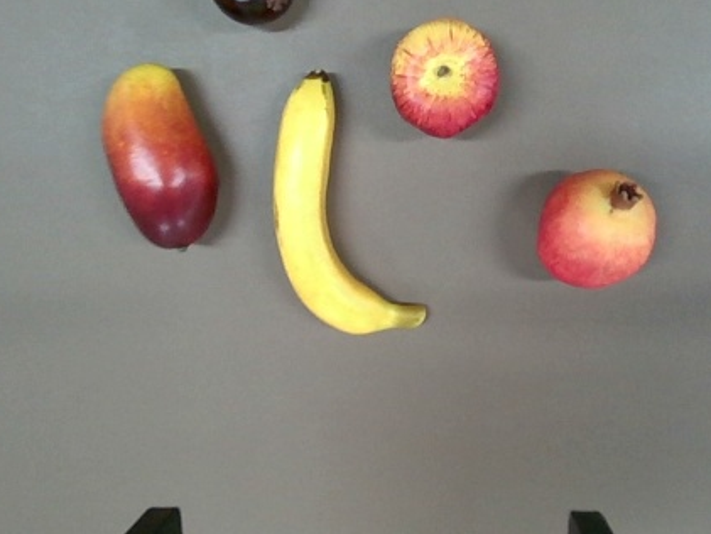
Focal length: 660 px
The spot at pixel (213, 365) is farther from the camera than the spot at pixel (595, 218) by 12.7 centimetres.
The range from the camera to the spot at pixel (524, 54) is 45.1 centimetres.
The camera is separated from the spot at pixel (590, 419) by 50.2 centimetres.
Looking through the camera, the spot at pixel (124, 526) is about 57.0 centimetres away.
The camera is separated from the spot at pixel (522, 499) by 52.4 centimetres.
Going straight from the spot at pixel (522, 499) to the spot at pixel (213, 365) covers 27.5 centimetres.
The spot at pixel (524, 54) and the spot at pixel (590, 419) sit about 28.2 centimetres from each other.
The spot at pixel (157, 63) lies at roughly 48.0 centimetres from the camera.
